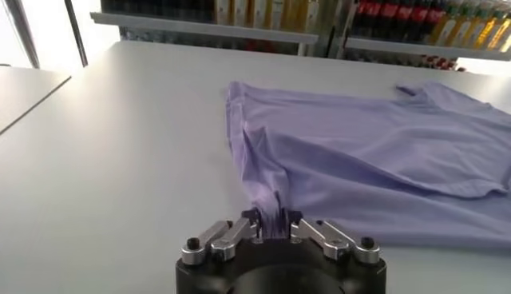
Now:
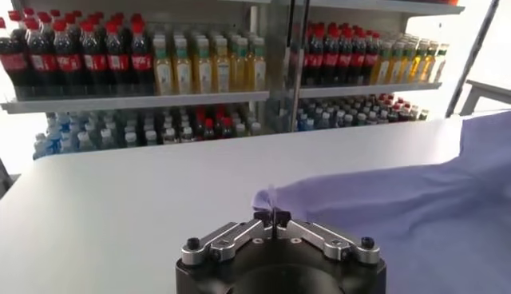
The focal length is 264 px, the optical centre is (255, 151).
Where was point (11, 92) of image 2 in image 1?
[98, 5]
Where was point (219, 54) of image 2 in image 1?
out of view
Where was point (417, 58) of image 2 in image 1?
[492, 21]
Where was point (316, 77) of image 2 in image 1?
[369, 28]
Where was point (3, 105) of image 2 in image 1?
[91, 14]
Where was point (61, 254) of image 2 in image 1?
[134, 89]
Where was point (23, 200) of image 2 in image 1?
[110, 60]
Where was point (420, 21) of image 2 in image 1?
out of view
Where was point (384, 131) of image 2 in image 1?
[416, 71]
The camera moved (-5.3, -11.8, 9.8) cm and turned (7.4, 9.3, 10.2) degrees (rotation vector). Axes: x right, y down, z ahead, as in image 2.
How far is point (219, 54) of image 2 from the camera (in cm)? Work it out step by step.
In image 1: out of view, so can't triangulate
Depth by eye ≈ 97.7 cm
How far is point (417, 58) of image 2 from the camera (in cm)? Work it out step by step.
In image 1: (492, 21)
Lens distortion: small
Without the rotation = (492, 21) rotated by (-7.4, -9.3, -10.2) degrees = (395, 43)
Parallax in x = 395 - 417 = -22 px
Pixels from centre = 395 - 255 = 140 px
Depth = (focal length × move right - pixels from centre × move ahead) / parallax = (264 × (-5.3) - 140 × 9.8) / (-22) = (-1399.2 - 1372) / (-22) = -2771.2 / (-22) = 126.0 cm
